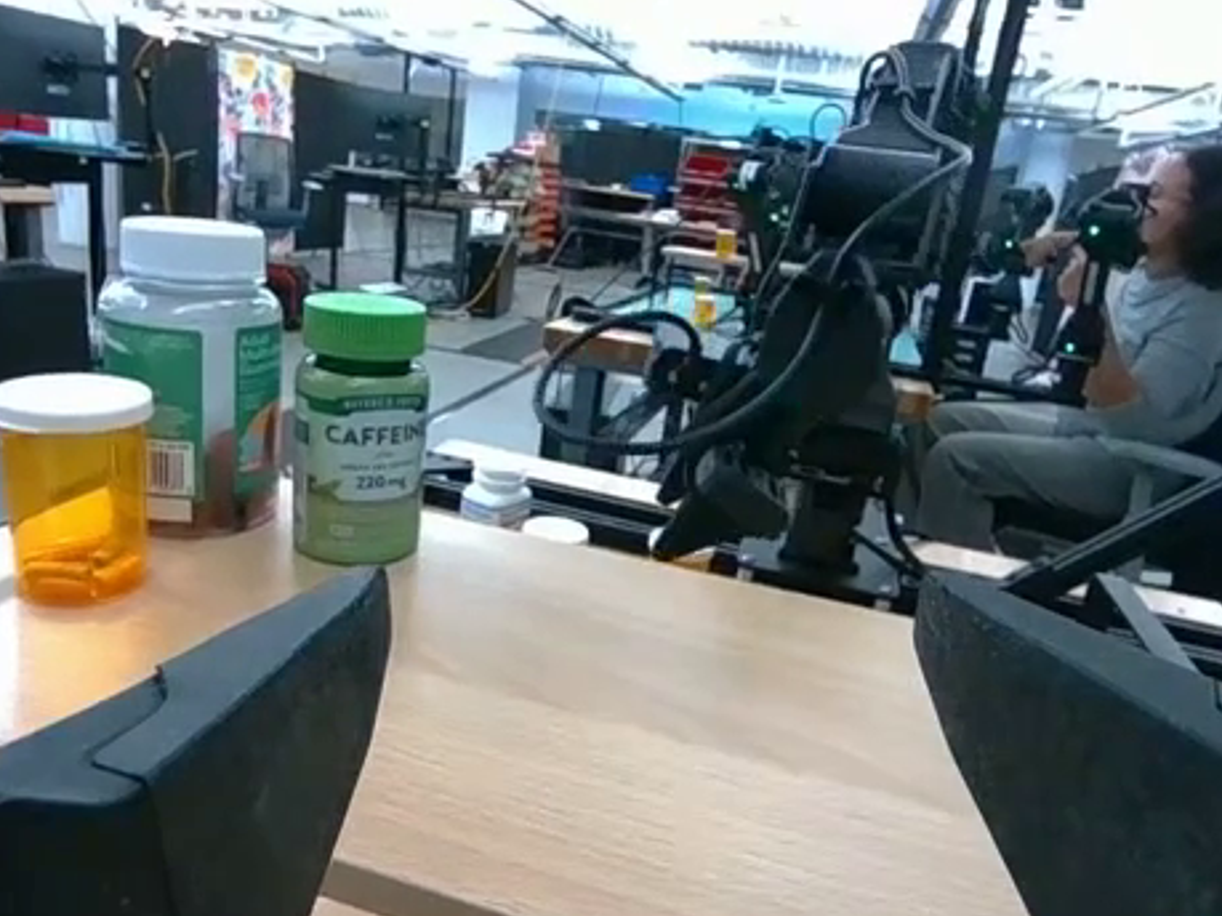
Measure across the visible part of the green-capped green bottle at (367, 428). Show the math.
Physical span ≈ 4.8 cm
Opposite edges: (293, 423), (425, 433)
Span in the image = sqrt((425 - 293)^2 + (433 - 423)^2) = 132 px
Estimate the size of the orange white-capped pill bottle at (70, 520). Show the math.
Physical span ≈ 7.4 cm
Opposite edges: (70, 374), (70, 603)
Span in the image = 603 - 374 = 229 px
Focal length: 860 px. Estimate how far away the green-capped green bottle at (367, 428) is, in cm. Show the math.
Depth = focal length * physical span / span in the image = 860 * 4.8 / 132 = 31.3 cm
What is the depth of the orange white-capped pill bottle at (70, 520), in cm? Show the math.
Depth = focal length * physical span / span in the image = 860 * 7.4 / 229 = 27.8 cm
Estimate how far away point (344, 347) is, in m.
0.311
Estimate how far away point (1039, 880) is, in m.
0.084
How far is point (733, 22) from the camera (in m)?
4.205
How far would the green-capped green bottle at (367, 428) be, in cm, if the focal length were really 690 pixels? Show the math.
Depth = focal length * physical span / span in the image = 690 * 4.8 / 132 = 25.1 cm
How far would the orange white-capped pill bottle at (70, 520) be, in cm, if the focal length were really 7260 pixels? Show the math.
Depth = focal length * physical span / span in the image = 7260 * 7.4 / 229 = 234.6 cm
